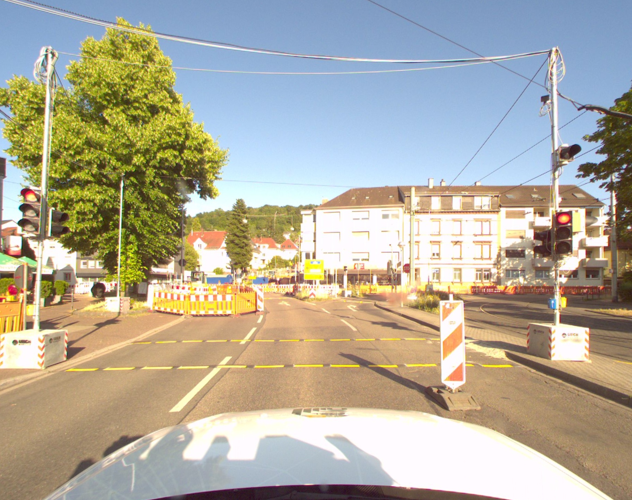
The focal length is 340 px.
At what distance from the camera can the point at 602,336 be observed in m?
9.87

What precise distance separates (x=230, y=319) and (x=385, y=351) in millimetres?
8256

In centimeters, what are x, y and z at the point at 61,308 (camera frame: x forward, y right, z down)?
(1780, -1364, 311)

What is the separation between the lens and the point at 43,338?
605cm

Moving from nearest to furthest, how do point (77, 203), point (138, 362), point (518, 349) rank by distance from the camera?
point (138, 362) < point (518, 349) < point (77, 203)

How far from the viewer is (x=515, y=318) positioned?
1510 cm

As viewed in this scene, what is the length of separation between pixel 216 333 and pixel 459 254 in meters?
43.9

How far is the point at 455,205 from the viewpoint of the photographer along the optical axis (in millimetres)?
48153

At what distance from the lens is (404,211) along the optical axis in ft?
158

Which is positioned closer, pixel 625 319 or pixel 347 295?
pixel 625 319

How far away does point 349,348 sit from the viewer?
24.5 feet

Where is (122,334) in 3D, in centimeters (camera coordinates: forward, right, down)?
(1002, -586, 253)

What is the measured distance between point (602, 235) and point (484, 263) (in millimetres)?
16184

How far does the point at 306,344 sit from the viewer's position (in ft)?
26.5

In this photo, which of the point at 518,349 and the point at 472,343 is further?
the point at 472,343

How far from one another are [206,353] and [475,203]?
48.4 metres

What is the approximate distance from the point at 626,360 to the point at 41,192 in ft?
39.7

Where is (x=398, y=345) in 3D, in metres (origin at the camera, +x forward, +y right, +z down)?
(7.82, 1.95, 2.24)

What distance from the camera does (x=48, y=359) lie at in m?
6.15

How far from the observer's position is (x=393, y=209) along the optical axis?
160 ft

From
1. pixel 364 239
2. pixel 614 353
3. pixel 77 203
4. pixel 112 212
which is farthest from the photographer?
pixel 364 239

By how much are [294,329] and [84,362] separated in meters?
5.68

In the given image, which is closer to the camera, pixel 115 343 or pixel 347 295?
pixel 115 343
